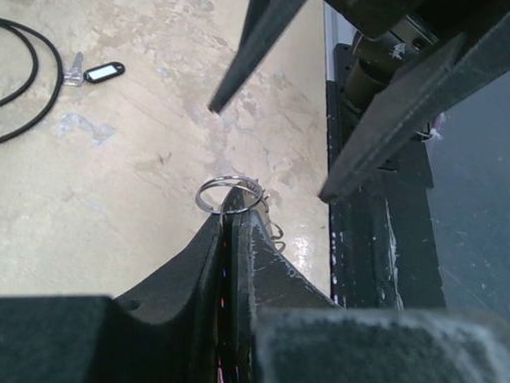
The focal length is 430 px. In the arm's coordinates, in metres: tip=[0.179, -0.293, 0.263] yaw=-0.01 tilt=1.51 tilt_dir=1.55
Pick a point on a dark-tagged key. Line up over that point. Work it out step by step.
Dark-tagged key: at (90, 73)
Going straight down, the gripper lands at: (190, 365)
Error right in the picture ≈ -0.141 m
Error up in the picture ≈ 0.292 m
Picture right, in the arm's axes = (cos(yaw), sin(yaw)) = (cos(-0.01), sin(-0.01)) = (1.000, -0.010)
Picture up, in the arm's axes = (-sin(yaw), cos(yaw)) = (0.010, 1.000)
Move = error right × picture right + error up × picture up = -0.141 × (1.000, -0.010) + 0.292 × (0.010, 1.000) = (-0.138, 0.293) m
Target = tip + move = (0.179, -0.293) + (-0.138, 0.293) = (0.041, 0.000) m
Length of the move = √((-0.138)² + 0.293²) = 0.324 m
Lined up before the move (within 0.02 m)? 0.324 ≥ 0.02, so no
